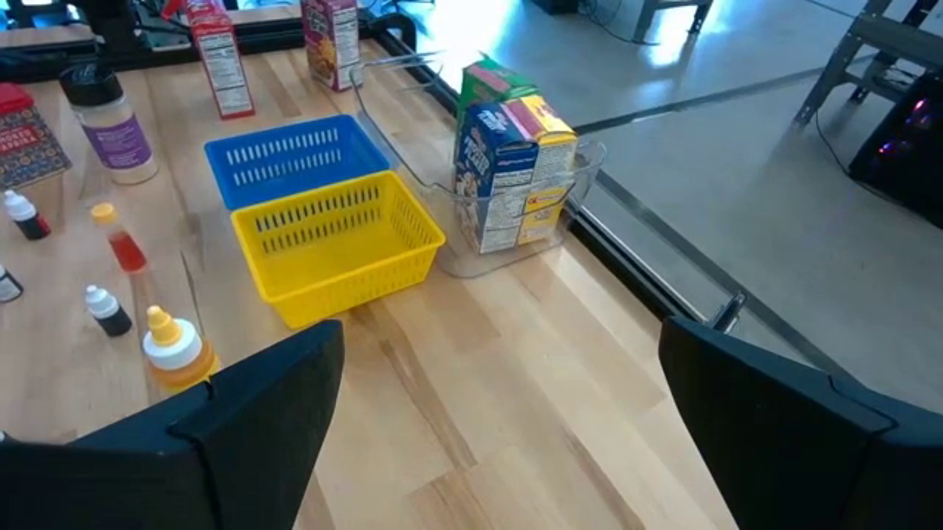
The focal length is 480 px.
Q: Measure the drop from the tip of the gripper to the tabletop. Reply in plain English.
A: I'd estimate 9.7 in.
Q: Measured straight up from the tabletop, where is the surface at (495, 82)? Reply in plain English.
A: It's 5.0 in up.
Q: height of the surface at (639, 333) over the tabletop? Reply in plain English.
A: It's 0.0 in up.
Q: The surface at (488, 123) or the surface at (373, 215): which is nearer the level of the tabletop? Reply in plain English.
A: It's the surface at (373, 215).
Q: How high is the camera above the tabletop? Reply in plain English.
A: The camera is at 13.3 in.
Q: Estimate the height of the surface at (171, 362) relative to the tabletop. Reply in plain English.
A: It's 3.5 in up.
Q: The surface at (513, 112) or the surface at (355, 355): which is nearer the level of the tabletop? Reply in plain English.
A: It's the surface at (355, 355).
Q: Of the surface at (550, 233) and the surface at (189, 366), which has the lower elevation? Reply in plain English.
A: The surface at (550, 233) is lower.
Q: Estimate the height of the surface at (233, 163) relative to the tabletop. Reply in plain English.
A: It's 1.4 in up.
